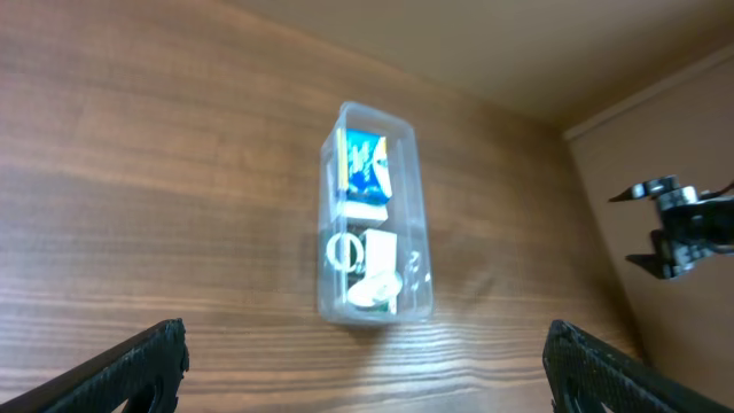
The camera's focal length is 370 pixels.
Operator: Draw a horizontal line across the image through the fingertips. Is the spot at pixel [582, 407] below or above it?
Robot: below
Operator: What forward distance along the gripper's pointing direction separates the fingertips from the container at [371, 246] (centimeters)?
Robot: 39.1
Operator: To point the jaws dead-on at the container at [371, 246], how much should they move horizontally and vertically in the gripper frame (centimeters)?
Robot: right 0.4, then down 21.6
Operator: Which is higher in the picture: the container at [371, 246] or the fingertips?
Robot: the container at [371, 246]
